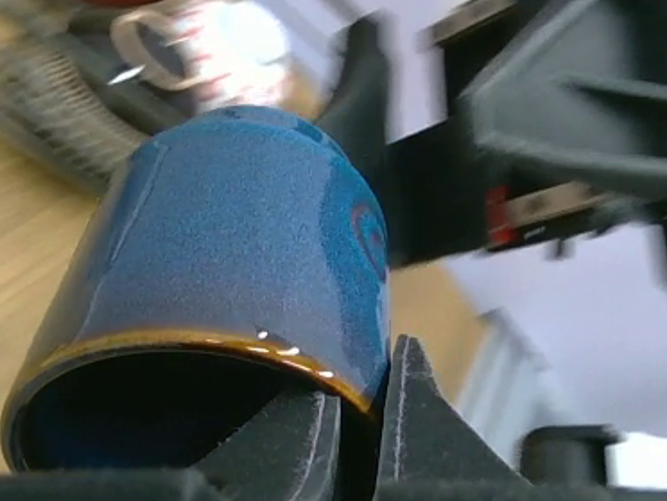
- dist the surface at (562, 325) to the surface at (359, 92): 55.1 cm
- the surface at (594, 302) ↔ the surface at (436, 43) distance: 50.6 cm
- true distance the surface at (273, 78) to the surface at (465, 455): 46.9 cm
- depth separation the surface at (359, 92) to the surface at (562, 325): 48.0 cm
